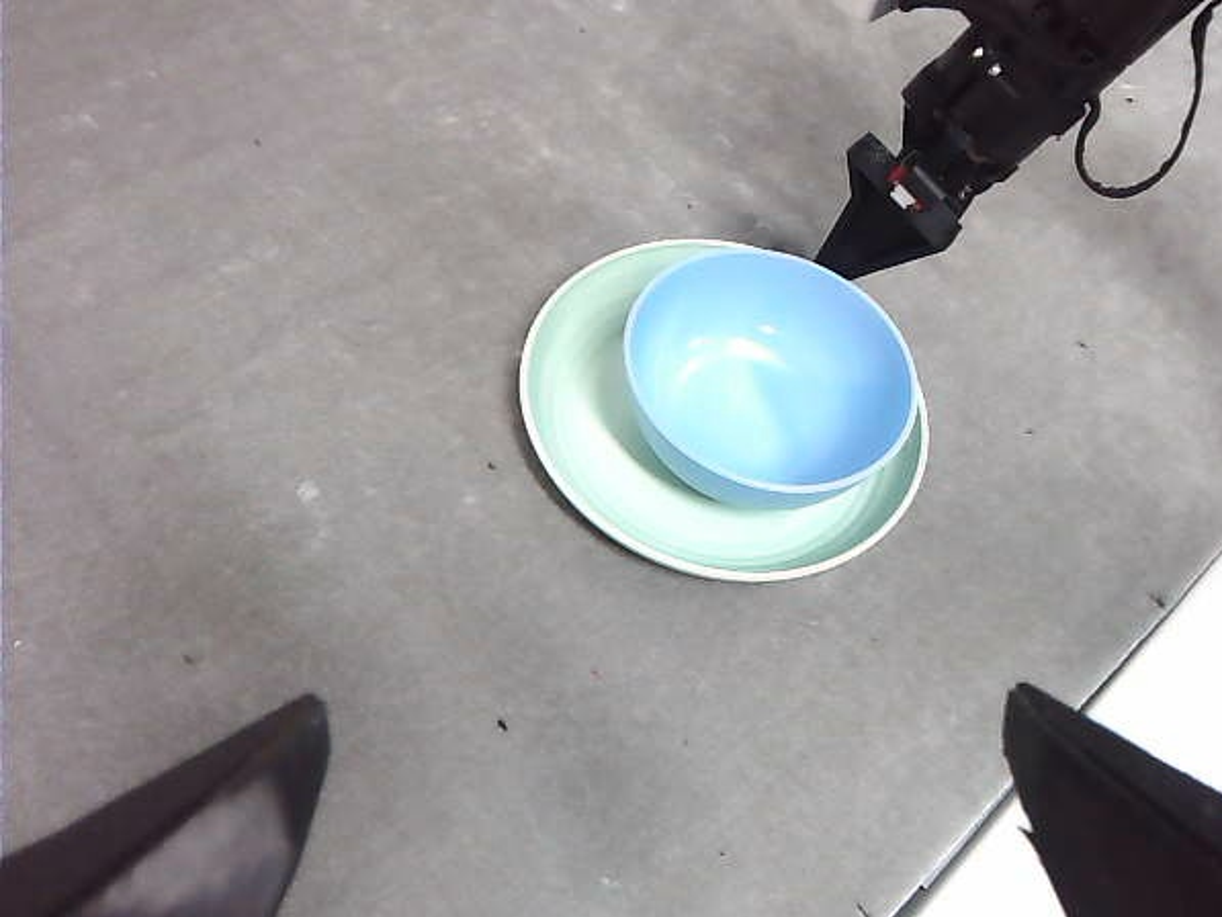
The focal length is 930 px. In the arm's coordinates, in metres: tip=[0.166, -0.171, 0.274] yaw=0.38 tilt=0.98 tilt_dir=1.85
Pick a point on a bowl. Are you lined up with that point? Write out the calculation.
Bowl: at (768, 369)
Where the gripper would land if lowered straight down: below the picture
Gap right in the picture ≈ 0.083 m
Gap up in the picture ≈ 0.277 m
Picture right, in the arm's axes = (cos(yaw), sin(yaw)) = (cos(0.38), sin(0.38)) = (0.929, 0.371)
Picture up, in the arm's axes = (-sin(yaw), cos(yaw)) = (-0.371, 0.929)
Move = gap right · picture right + gap up · picture up = 0.083 · (0.929, 0.371) + 0.277 · (-0.371, 0.929) = (-0.026, 0.288) m
Target = tip + move = (0.166, -0.171) + (-0.026, 0.288) = (0.140, 0.117) m
Length of the move = √((-0.026)² + 0.288²) = 0.289 m
Lined up (within 0.02 m)? 0.289 ≥ 0.02, so no
